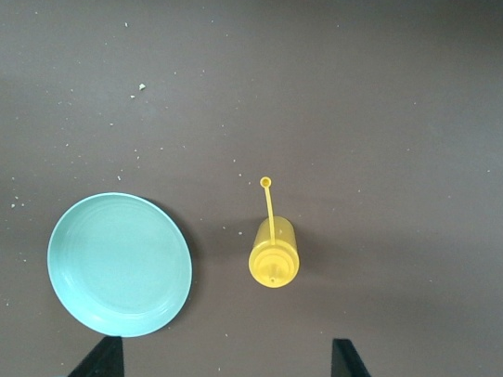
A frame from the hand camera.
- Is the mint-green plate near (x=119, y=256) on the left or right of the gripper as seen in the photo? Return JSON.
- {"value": "left"}
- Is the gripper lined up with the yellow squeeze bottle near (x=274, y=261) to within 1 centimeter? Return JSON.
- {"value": false}
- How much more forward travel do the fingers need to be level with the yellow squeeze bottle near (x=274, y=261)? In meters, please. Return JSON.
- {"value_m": 0.168}
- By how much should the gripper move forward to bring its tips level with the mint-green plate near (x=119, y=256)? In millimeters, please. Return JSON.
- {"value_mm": 330}
